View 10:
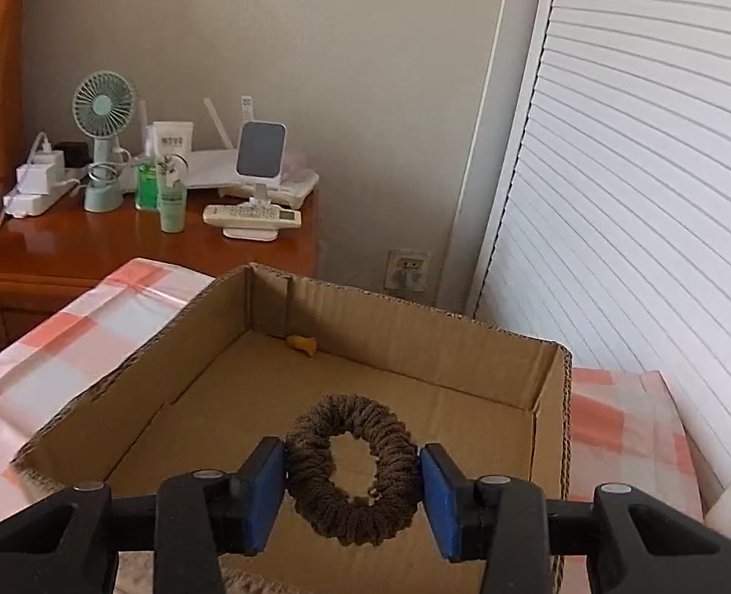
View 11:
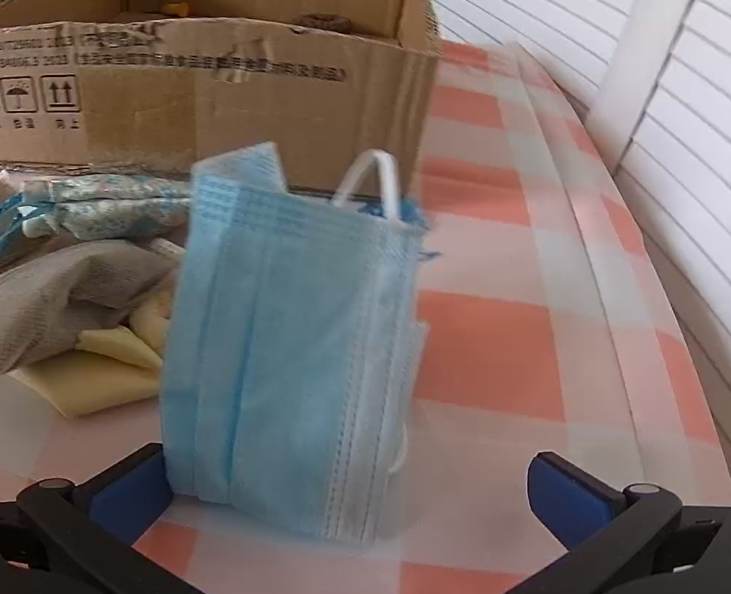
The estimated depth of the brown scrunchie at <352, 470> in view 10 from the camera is 334 millimetres.
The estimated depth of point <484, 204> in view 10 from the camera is 1027 millimetres.
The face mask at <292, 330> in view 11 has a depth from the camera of 135 millimetres.
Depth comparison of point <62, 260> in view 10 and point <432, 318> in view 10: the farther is point <62, 260> in view 10.
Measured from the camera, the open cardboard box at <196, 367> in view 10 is 379 millimetres away.
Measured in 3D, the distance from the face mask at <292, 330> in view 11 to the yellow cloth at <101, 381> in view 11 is 68 millimetres.
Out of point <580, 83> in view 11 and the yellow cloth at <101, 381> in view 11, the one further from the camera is point <580, 83> in view 11.
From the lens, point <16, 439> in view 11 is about 141 millimetres away.
